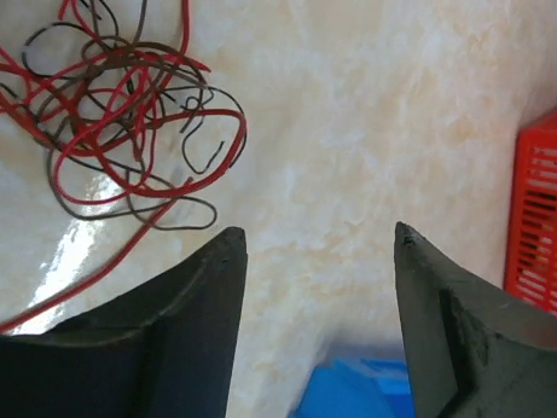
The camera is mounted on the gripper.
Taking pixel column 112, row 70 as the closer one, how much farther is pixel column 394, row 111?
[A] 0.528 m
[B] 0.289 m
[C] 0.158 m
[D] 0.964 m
[C]
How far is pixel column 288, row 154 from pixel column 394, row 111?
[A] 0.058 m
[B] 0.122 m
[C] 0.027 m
[B]
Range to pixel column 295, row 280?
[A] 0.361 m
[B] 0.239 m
[A]
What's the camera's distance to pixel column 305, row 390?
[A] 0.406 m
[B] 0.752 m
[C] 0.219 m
[A]
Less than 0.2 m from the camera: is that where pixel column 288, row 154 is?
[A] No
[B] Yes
[A]
